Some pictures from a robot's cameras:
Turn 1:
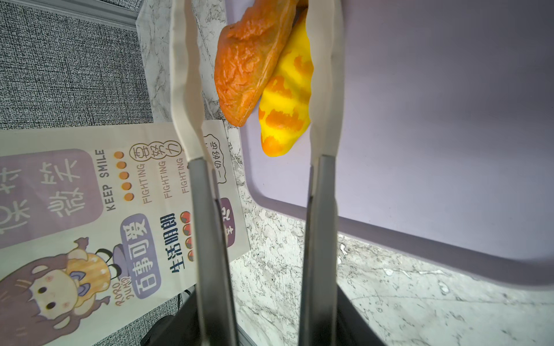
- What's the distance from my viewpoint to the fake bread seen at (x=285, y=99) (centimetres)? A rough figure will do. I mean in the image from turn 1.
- ~17 cm
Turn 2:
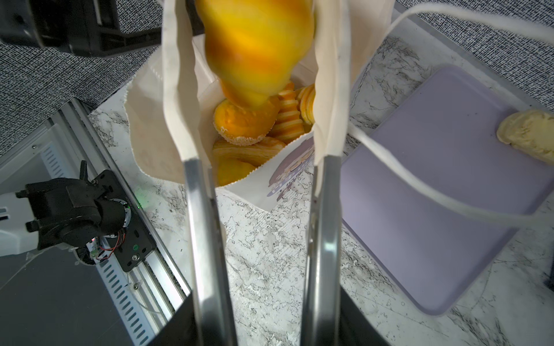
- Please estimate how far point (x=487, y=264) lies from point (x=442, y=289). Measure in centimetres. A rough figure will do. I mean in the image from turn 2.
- ~9 cm
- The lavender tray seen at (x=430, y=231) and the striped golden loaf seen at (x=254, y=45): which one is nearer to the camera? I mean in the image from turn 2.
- the striped golden loaf
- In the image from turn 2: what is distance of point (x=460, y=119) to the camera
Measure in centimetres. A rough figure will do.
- ~38 cm
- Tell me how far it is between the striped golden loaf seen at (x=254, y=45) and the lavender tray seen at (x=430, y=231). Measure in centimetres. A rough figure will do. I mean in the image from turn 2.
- ~42 cm
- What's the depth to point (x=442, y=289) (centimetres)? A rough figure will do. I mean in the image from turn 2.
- ~32 cm
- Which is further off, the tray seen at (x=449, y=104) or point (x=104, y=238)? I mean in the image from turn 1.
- point (x=104, y=238)
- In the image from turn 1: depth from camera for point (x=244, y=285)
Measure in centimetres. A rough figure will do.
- ~37 cm
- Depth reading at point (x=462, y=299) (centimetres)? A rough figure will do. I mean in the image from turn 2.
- ~32 cm
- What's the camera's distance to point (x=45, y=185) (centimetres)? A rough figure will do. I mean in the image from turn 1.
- ~18 cm
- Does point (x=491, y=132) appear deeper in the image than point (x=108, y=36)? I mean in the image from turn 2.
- yes
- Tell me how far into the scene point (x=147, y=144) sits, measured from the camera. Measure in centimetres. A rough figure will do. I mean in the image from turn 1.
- ~24 cm
